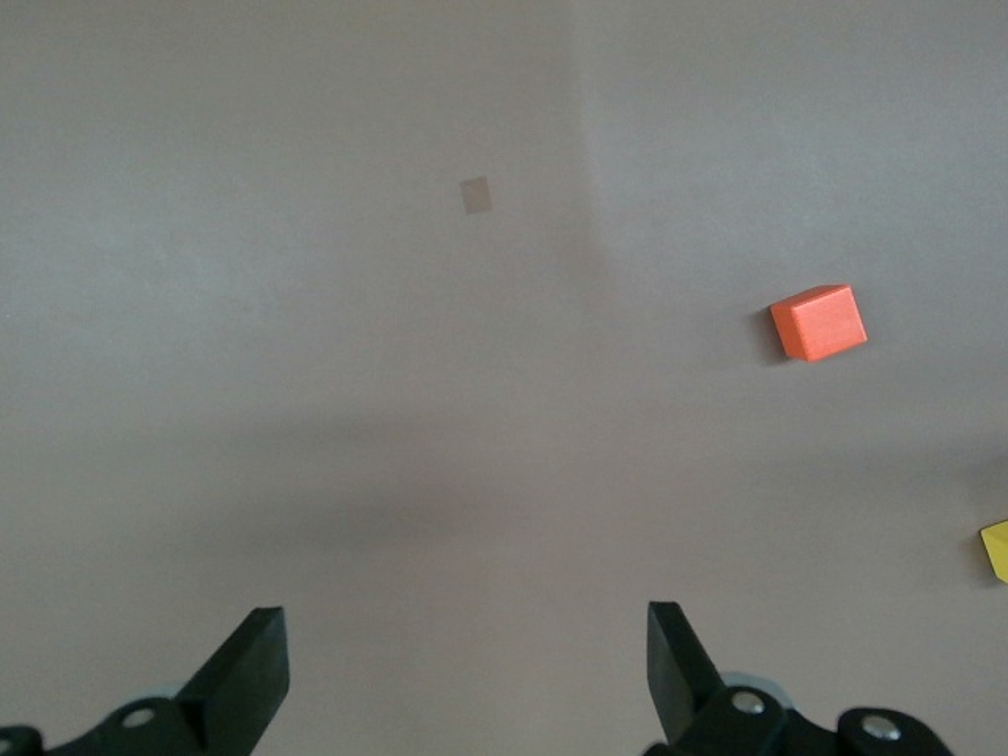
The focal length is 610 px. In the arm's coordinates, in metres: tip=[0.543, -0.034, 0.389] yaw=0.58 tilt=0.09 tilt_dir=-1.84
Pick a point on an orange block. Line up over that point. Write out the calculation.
Orange block: at (816, 322)
Where the gripper would land: (528, 388)
Error right in the picture ≈ 0.233 m
Error up in the picture ≈ 0.059 m
Picture right, in the arm's axes = (cos(yaw), sin(yaw)) = (cos(0.58), sin(0.58)) = (0.836, 0.548)
Picture up, in the arm's axes = (-sin(yaw), cos(yaw)) = (-0.548, 0.836)
Move = error right × picture right + error up × picture up = 0.233 × (0.836, 0.548) + 0.059 × (-0.548, 0.836) = (0.162, 0.177) m
New position = tip + move = (0.543, -0.034) + (0.162, 0.177) = (0.705, 0.143) m
Length of the move = √(0.162² + 0.177²) = 0.240 m
Lined up to begin with (within 0.02 m)? 0.240 ≥ 0.02, so no
